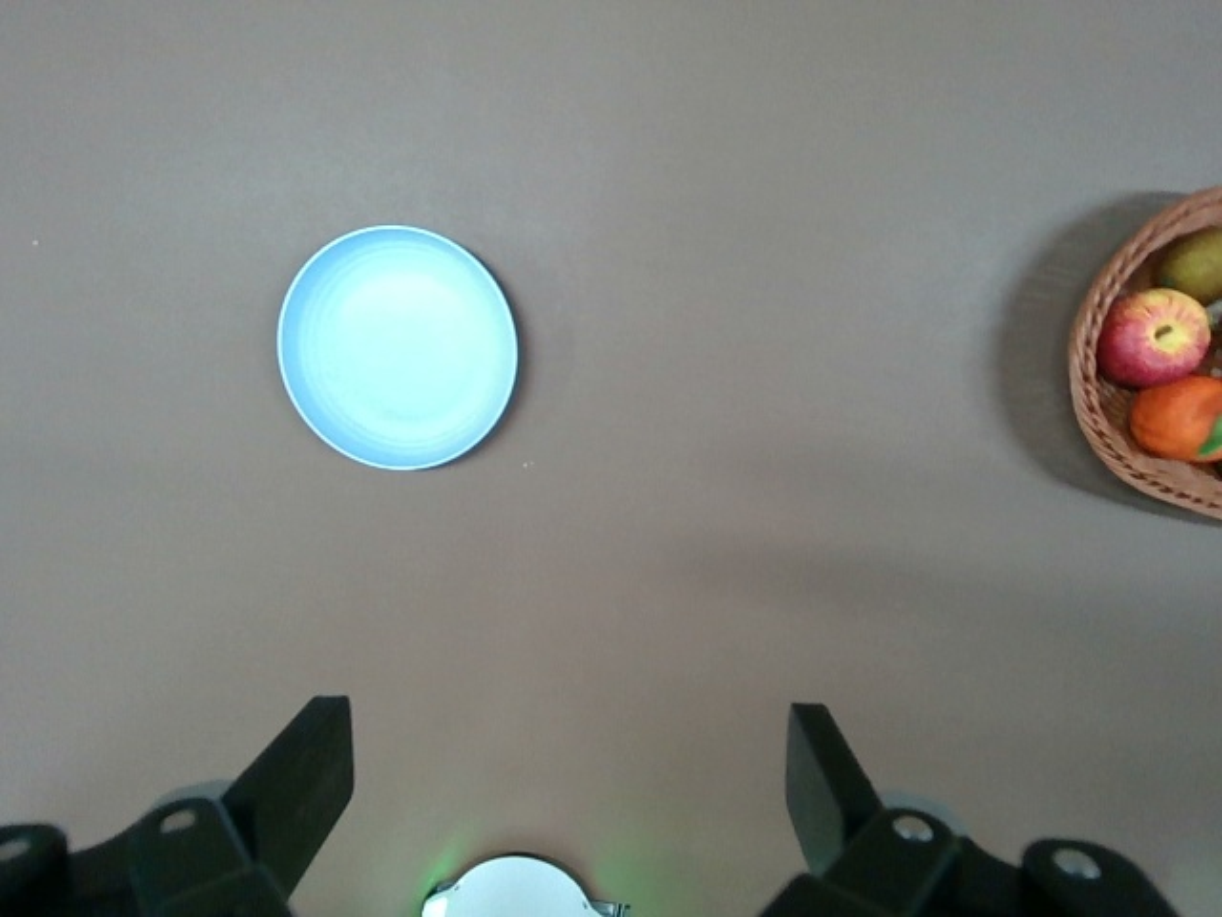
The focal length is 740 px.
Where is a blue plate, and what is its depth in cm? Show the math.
Location: (398, 346)
Edges: (398, 226), (398, 469)
Size in the image = 469 − 226 = 243 px
True size ≈ 19.8 cm
Distance = focal length × true size ÷ size in the image = 740 × 19.8 ÷ 243 = 60.3 cm
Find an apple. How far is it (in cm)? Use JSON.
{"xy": [1152, 339], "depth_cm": 54.0}
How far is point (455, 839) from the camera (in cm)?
72.6
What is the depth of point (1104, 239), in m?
0.598
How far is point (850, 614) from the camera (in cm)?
66.6
